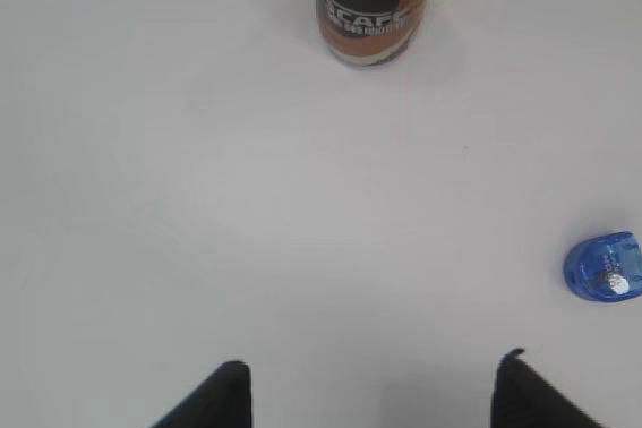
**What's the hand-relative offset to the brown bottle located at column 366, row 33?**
About 0.2 centimeters to the left, 7.5 centimeters up and 18.9 centimeters forward.

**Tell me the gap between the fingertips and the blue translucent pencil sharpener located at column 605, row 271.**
My estimate: 22.1 centimeters.

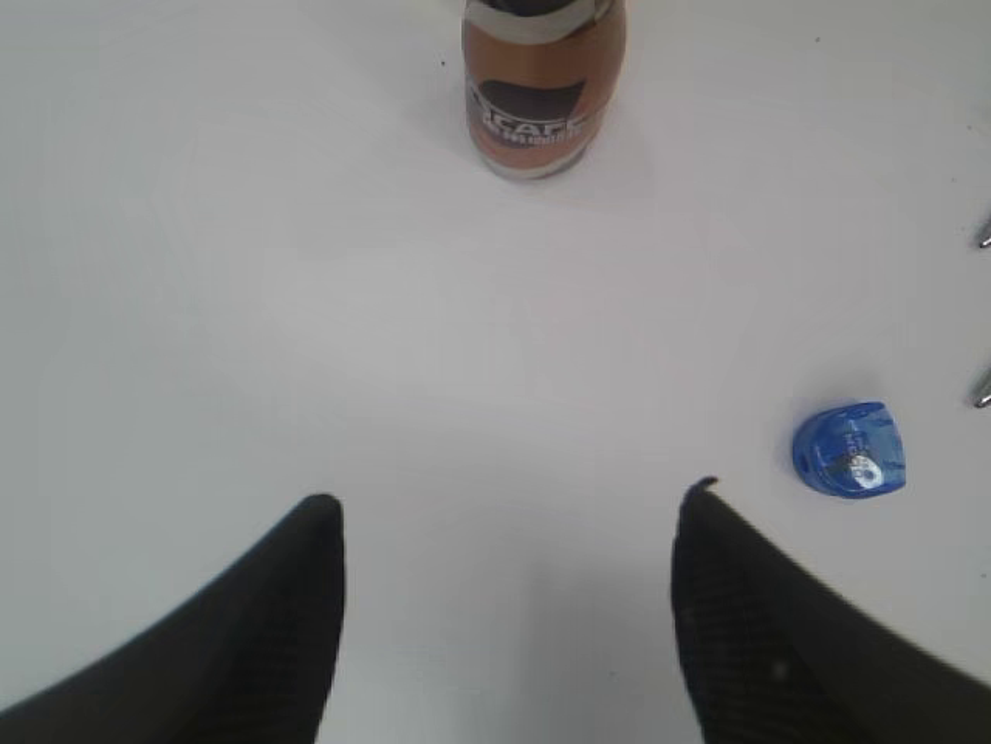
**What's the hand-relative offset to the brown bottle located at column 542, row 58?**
About 1.1 centimeters to the right, 7.1 centimeters up and 15.3 centimeters forward.

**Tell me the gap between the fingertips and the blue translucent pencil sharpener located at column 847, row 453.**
My estimate: 22.9 centimeters.

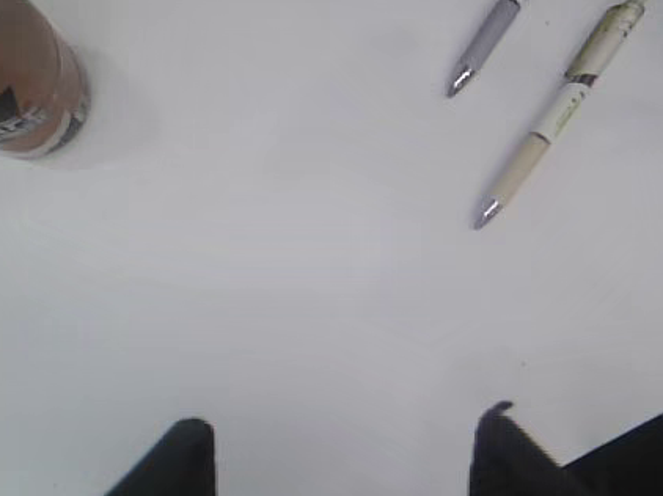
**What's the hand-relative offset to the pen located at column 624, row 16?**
About 14.1 centimeters to the right, 5.2 centimeters up and 30.3 centimeters forward.

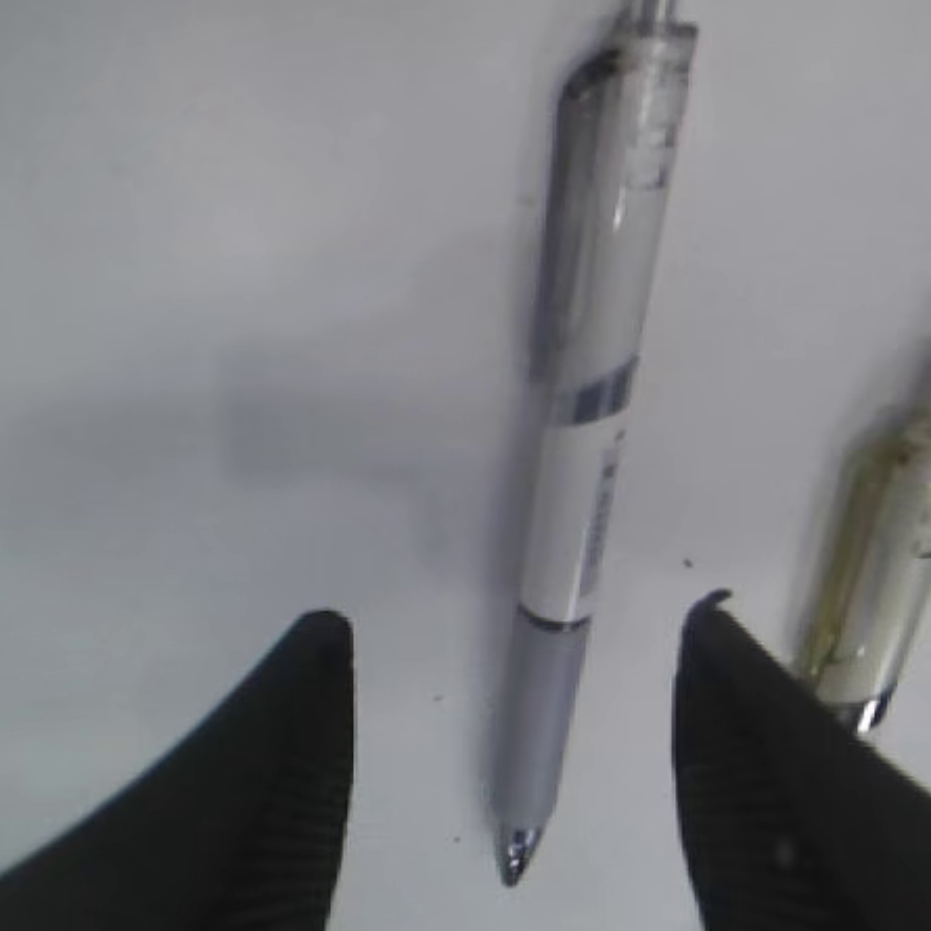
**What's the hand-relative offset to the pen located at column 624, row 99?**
About 1.3 centimeters to the right, 6.4 centimeters up and 2.8 centimeters forward.

